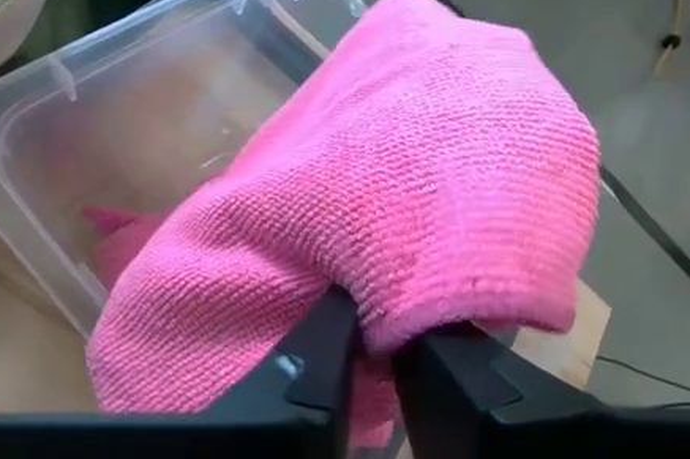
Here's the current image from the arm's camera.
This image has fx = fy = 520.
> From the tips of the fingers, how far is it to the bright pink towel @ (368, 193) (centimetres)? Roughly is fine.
approximately 3 cm
